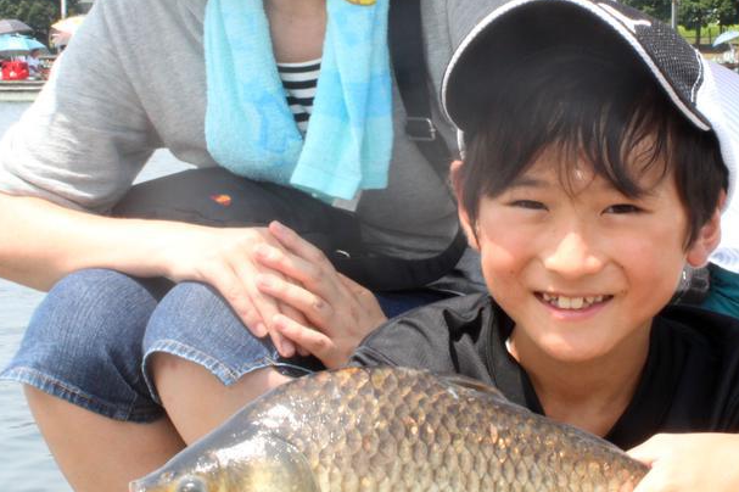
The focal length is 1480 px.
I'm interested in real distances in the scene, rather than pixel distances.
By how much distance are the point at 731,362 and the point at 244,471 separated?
0.86 metres

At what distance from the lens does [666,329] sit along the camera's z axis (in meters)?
2.27

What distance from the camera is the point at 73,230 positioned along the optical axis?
2.55 m

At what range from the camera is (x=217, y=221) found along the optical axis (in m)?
2.60

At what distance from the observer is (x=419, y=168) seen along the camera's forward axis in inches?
105

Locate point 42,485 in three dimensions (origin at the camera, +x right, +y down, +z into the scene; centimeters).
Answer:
(-213, 156, 996)

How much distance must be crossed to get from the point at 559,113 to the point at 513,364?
0.40 meters

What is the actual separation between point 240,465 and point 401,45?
1.17 metres

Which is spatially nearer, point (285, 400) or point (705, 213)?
point (285, 400)

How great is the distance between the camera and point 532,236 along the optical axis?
203cm

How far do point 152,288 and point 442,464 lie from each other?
38.1 inches

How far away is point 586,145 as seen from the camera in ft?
6.66

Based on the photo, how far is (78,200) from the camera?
2684mm

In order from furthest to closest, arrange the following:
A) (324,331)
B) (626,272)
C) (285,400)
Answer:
(324,331), (626,272), (285,400)

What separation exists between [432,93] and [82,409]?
0.80 metres

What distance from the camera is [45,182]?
2.65 meters

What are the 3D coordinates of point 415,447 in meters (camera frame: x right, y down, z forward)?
(0.05, 0.23, 1.68)

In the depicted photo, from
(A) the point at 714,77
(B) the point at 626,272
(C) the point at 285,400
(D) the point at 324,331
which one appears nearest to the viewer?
(C) the point at 285,400

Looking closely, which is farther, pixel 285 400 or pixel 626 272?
pixel 626 272

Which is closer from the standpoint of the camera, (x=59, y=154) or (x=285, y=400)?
(x=285, y=400)

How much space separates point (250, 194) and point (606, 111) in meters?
0.81

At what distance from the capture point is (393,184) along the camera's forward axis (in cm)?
268

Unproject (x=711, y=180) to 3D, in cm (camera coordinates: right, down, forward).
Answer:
(50, -9, 213)
